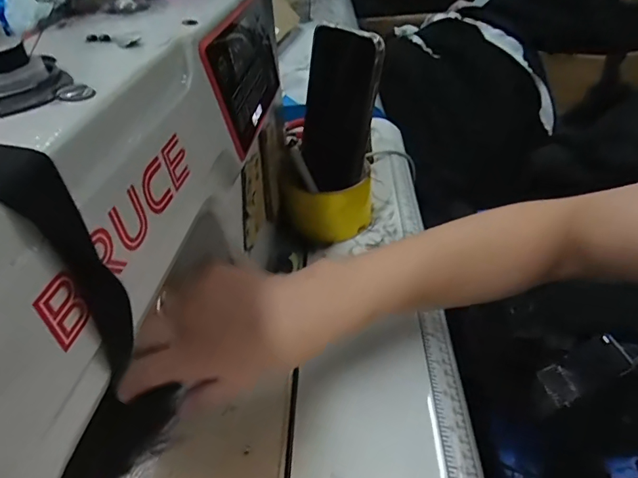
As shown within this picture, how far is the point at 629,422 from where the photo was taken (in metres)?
0.539

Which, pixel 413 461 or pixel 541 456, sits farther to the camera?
pixel 541 456

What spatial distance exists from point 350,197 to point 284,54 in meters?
0.630

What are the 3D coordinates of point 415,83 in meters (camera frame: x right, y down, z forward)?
(0.230, -0.373, 1.104)

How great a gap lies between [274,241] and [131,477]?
0.709ft

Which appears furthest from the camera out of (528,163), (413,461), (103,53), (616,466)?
(528,163)

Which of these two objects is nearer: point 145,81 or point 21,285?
point 21,285

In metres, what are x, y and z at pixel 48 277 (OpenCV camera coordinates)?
(-0.078, 0.011, 0.134)

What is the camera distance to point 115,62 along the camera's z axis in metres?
0.214

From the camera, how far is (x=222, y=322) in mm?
255

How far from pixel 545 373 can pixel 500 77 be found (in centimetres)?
74.0

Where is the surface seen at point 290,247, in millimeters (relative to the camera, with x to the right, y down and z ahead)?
(-27, 8, 439)

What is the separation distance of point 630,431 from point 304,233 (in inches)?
18.01

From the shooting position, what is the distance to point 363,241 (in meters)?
0.437

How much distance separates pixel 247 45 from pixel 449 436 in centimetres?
28.9

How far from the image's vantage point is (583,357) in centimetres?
56.6

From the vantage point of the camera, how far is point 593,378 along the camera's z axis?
53.6cm

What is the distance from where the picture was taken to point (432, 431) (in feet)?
0.946

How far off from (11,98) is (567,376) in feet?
1.968

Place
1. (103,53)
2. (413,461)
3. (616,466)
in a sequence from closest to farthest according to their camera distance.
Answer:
(103,53), (413,461), (616,466)

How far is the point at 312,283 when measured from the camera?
265 mm

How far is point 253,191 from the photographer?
34.5 centimetres

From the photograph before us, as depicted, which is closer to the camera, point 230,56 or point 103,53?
point 103,53
